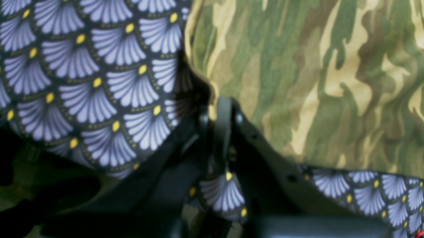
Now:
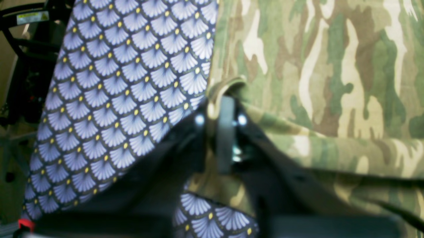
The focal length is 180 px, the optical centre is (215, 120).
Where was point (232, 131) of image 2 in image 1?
moved
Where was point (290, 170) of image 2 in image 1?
on the gripper
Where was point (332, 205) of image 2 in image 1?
on the gripper
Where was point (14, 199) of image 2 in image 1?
out of view
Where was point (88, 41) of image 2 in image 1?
out of view
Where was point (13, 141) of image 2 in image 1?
out of view
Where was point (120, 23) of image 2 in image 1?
out of view
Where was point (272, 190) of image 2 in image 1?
on the gripper
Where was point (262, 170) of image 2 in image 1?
on the gripper
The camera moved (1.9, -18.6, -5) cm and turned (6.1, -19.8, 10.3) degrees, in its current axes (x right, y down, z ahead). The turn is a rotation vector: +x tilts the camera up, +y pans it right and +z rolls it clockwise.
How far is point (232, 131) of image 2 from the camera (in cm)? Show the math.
In image 1: it moved, so can't triangulate
Depth by eye ≈ 9.5 cm
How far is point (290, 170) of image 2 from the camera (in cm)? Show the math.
In image 1: it moves with the camera, so can't triangulate
Depth by eye ≈ 6.4 cm
